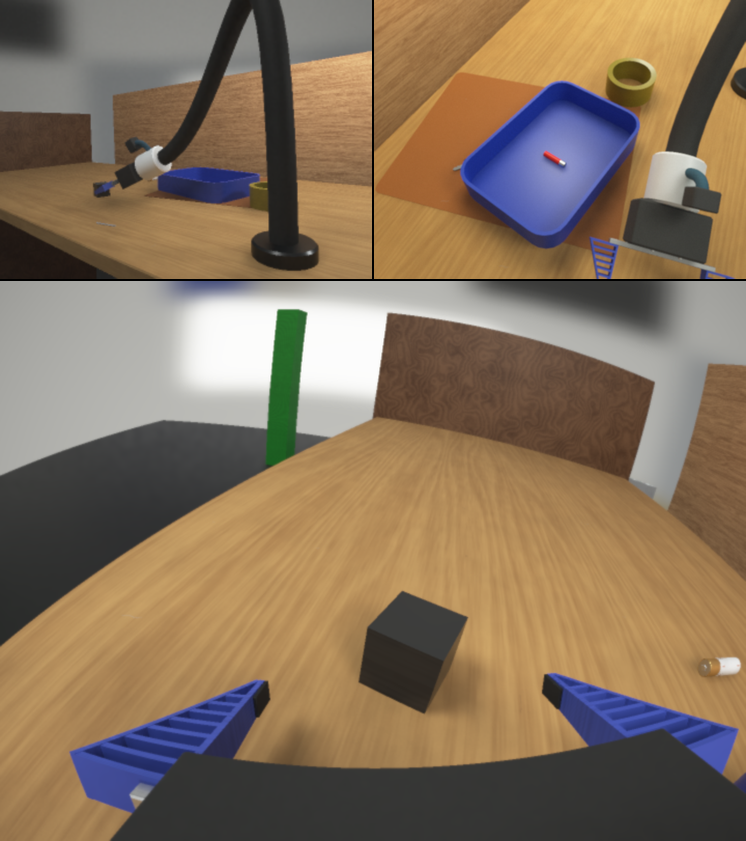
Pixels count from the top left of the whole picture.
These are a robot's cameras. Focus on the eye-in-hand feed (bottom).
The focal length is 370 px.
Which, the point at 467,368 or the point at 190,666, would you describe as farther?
the point at 467,368

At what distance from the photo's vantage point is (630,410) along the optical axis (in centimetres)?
81.4

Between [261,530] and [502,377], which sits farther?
[502,377]

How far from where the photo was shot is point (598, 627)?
24.6 cm

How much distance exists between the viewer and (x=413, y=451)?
65.6 cm

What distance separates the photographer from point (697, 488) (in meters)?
0.77

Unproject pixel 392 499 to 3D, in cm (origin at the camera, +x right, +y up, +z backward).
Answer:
(2.1, 6.9, -41.6)

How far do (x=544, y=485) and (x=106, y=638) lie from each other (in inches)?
25.34

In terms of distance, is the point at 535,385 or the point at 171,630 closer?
the point at 171,630

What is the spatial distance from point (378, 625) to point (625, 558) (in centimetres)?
36.1

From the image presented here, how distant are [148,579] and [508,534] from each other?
1.094 ft

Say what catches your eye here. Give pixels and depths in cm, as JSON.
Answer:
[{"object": "battery", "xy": [718, 667], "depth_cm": 19.1}, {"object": "cube", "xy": [410, 650], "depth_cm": 15.5}]

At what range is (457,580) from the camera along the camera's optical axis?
0.28 m

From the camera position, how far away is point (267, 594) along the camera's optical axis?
9.16 inches

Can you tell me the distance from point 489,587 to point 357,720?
0.524 ft

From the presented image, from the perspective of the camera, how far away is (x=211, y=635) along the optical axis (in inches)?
7.57

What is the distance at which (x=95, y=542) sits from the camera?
1683 millimetres

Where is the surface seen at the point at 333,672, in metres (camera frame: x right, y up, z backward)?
(-0.020, -0.056, -0.184)
